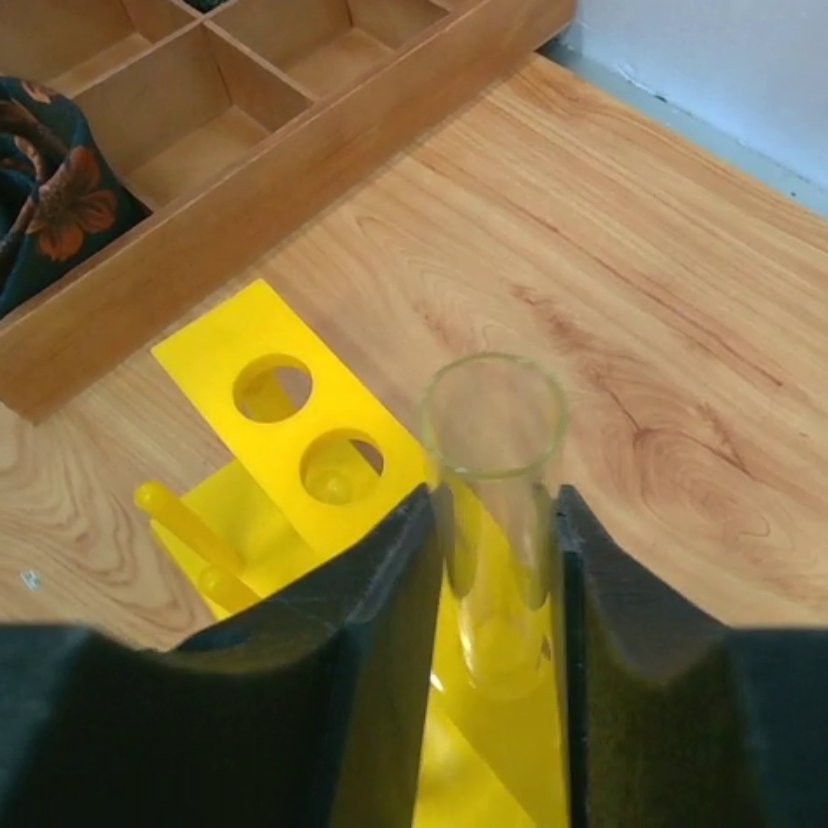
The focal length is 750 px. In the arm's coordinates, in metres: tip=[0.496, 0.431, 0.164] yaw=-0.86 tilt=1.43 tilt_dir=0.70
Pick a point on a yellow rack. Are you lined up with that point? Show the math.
Yellow rack: at (298, 424)
Where the gripper would land, going straight down: (494, 503)
Gap right in the image ~ -0.054 m
Gap up in the image ~ 0.040 m
Image right, in the arm's axes = (cos(yaw), sin(yaw)) = (cos(-0.86), sin(-0.86)) = (0.652, -0.758)
Image up, in the arm's axes = (-sin(yaw), cos(yaw)) = (0.758, 0.652)
Move = gap right * image right + gap up * image up = -0.054 * (0.652, -0.758) + 0.040 * (0.758, 0.652) = (-0.005, 0.067) m
Goal = tip + move = (0.496, 0.431) + (-0.005, 0.067) = (0.491, 0.498) m
Distance to move = sqrt((-0.005)**2 + 0.067**2) = 0.067 m
Lined up (within 0.02 m)? 0.067 >= 0.02, so no
